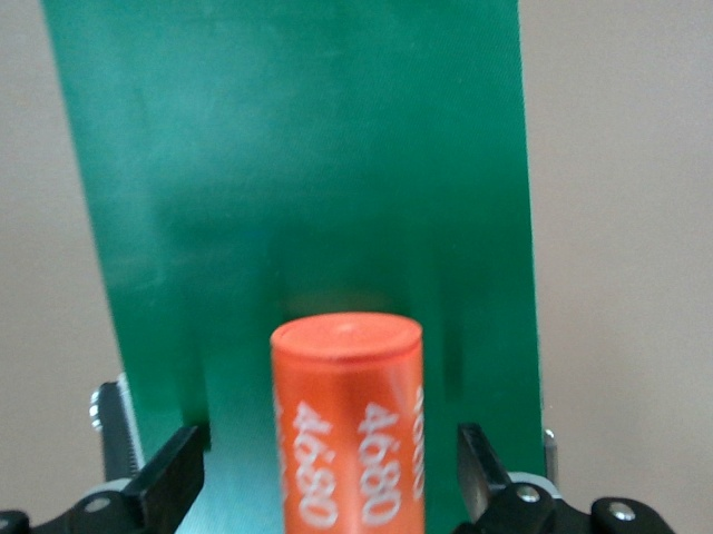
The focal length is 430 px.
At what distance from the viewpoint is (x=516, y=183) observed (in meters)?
0.154

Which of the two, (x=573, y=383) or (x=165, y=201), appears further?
(x=573, y=383)

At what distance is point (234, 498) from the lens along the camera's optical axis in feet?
0.514

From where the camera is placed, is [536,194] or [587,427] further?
[587,427]

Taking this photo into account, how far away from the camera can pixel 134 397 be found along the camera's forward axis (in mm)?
146

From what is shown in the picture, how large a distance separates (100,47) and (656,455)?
0.350m

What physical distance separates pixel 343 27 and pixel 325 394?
115 millimetres

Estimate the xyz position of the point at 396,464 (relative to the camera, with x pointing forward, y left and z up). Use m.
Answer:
(0.123, -0.010, -0.055)

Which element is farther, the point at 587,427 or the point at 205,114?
the point at 587,427

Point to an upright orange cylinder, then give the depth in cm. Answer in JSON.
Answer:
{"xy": [348, 418], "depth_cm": 11.8}

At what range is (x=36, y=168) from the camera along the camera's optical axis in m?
0.193

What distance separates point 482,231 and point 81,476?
22.6 centimetres

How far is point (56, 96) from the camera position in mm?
191

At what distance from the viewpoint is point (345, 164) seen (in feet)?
0.478

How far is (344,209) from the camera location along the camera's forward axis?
0.148 m

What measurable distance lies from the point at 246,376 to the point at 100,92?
0.102 m

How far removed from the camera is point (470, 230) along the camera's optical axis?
154 millimetres

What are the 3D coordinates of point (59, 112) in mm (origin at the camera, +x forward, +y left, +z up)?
(192, 135, 71)
